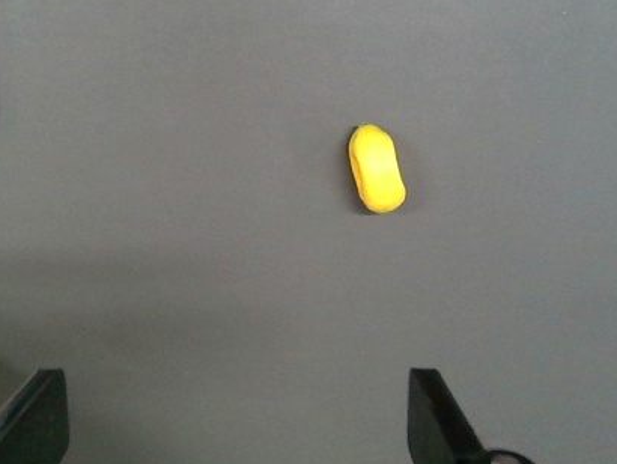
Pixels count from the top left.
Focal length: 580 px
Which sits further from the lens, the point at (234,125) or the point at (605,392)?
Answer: The point at (605,392) is farther.
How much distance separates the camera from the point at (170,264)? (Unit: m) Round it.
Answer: Roughly 0.58 metres.
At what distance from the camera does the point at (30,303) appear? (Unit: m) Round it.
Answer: Roughly 0.58 metres from the viewpoint.
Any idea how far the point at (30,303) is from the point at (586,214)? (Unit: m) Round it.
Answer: Looks like 0.57 metres.
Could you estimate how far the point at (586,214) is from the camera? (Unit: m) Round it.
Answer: I'd say 0.61 metres.
